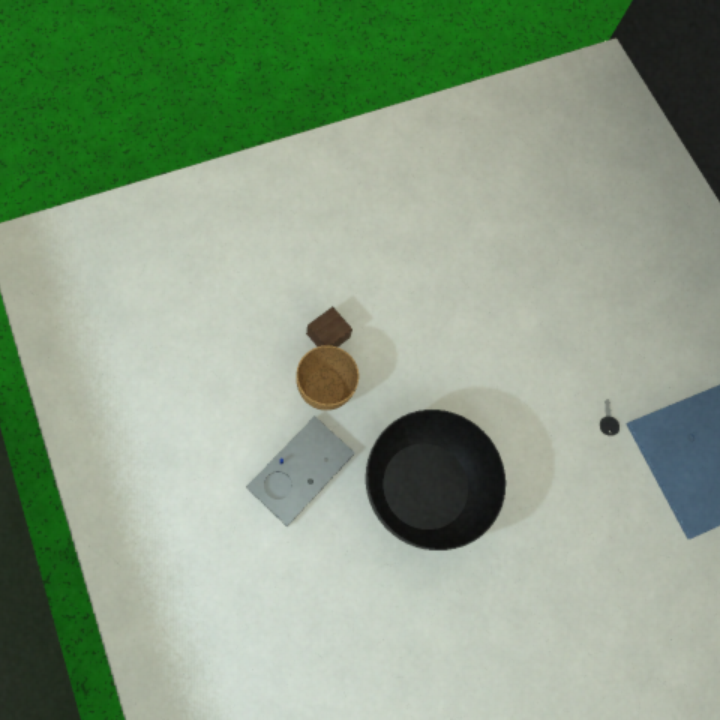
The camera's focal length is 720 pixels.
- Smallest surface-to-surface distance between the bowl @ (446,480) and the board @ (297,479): 0.027 metres
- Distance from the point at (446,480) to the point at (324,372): 0.213 metres
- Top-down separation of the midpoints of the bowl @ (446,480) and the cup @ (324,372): 0.183 metres
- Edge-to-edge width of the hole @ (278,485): 0.035 metres
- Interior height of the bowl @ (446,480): 0.064 metres
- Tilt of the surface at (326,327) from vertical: 90°
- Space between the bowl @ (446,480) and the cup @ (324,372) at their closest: 0.059 metres
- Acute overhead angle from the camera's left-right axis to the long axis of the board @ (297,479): 48°
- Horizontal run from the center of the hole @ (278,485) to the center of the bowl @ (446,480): 0.189 metres
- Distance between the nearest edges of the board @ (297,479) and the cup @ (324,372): 0.009 metres
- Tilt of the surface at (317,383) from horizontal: 1°
